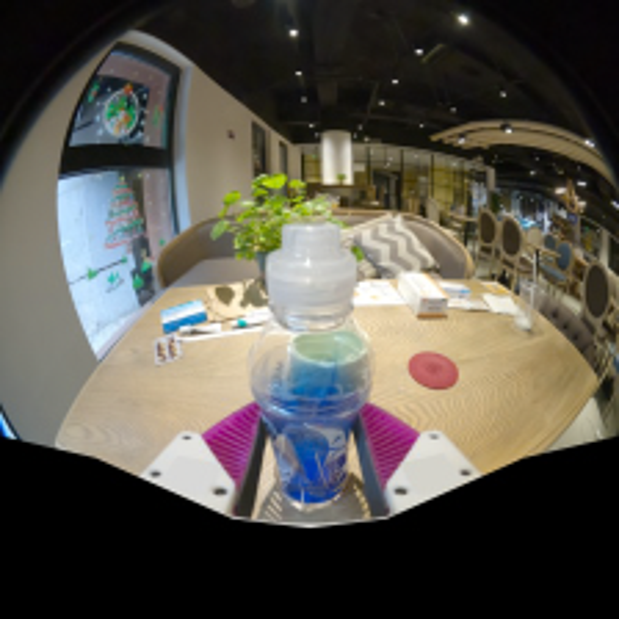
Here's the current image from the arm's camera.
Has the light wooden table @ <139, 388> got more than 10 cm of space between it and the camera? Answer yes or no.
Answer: yes
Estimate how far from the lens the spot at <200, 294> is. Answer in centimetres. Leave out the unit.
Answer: 63
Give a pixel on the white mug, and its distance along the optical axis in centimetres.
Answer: no white mug visible
